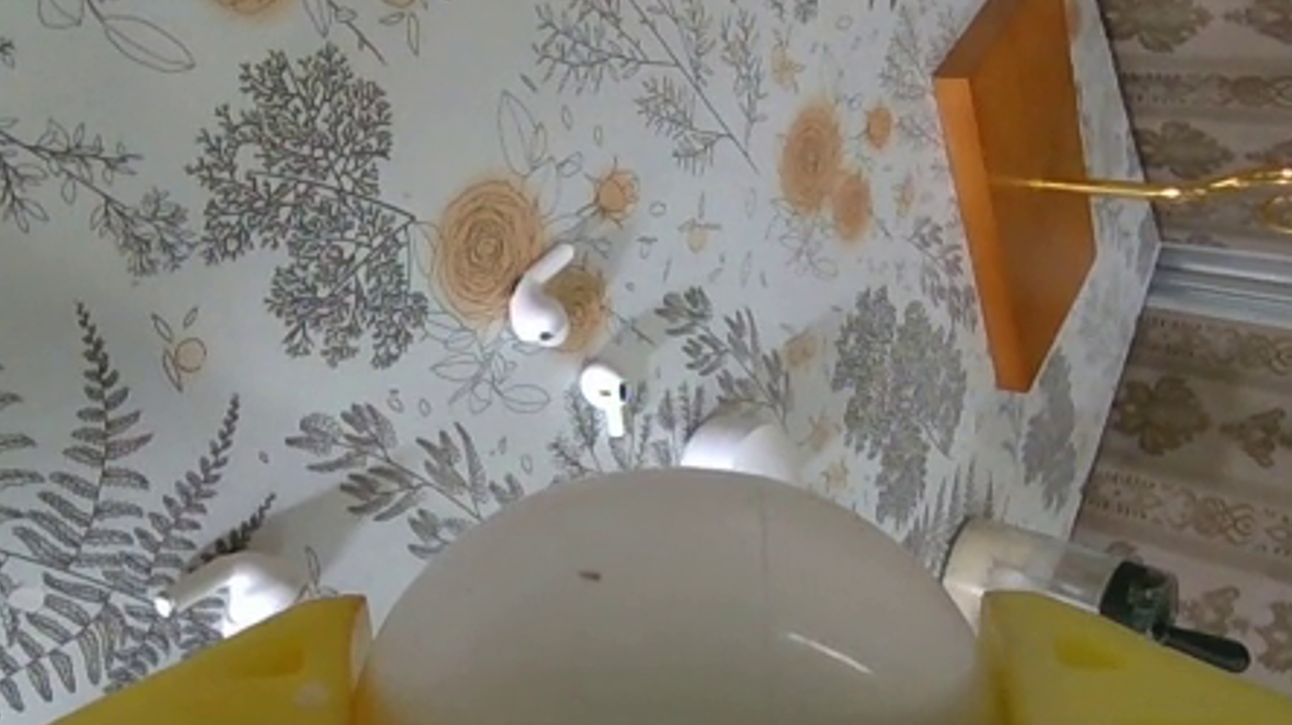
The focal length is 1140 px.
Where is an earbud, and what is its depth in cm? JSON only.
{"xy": [536, 321], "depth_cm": 32.2}
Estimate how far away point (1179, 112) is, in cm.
77.4
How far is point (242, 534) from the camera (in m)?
0.269
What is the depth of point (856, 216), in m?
0.487
